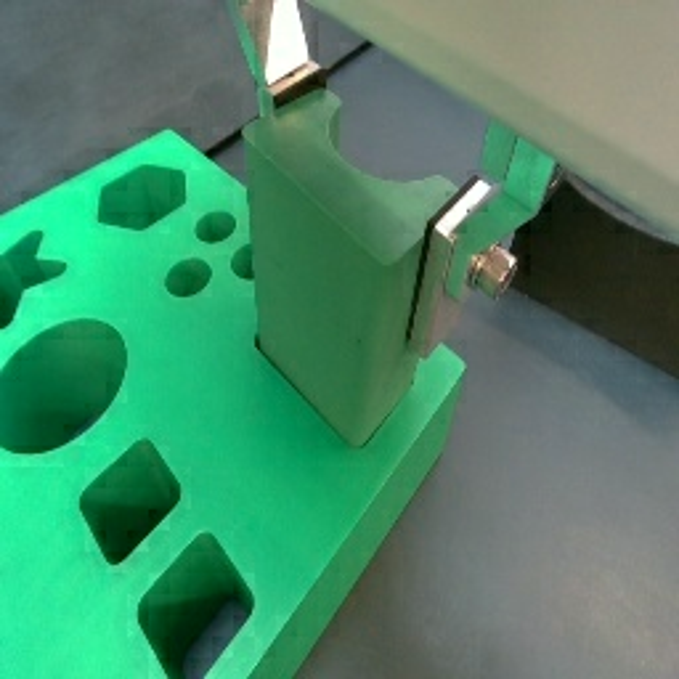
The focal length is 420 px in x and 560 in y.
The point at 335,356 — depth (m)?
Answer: The depth is 0.13 m.
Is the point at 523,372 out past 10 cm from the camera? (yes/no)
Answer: yes
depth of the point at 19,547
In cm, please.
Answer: It's roughly 12 cm from the lens.
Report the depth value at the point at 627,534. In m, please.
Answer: 0.19 m.
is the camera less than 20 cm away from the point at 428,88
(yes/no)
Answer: no
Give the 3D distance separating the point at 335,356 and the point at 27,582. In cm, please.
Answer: Looks like 10 cm.
